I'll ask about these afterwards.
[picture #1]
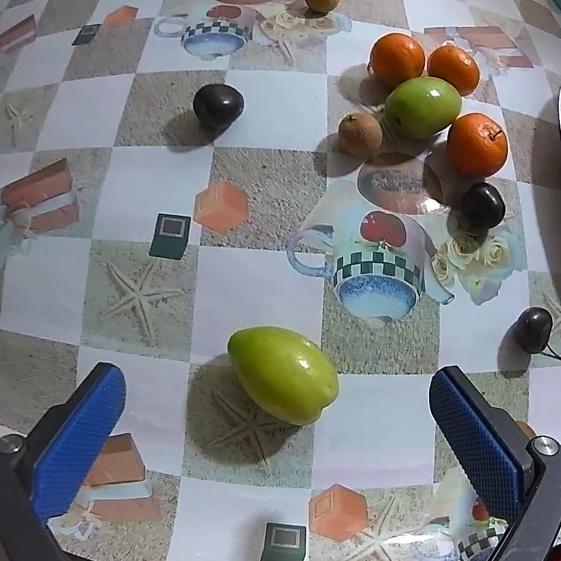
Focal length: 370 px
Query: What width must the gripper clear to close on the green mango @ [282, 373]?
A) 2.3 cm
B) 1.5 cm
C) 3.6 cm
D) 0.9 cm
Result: C
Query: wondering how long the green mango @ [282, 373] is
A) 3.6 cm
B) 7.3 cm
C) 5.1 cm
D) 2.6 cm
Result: C
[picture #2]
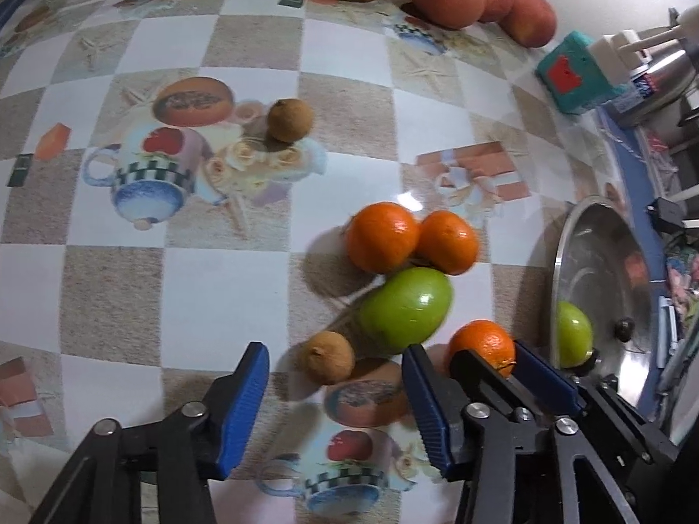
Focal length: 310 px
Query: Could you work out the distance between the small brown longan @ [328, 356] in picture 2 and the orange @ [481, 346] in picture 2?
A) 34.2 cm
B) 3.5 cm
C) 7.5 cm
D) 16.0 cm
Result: C
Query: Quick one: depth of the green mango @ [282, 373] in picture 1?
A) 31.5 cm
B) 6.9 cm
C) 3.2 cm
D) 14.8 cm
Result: D
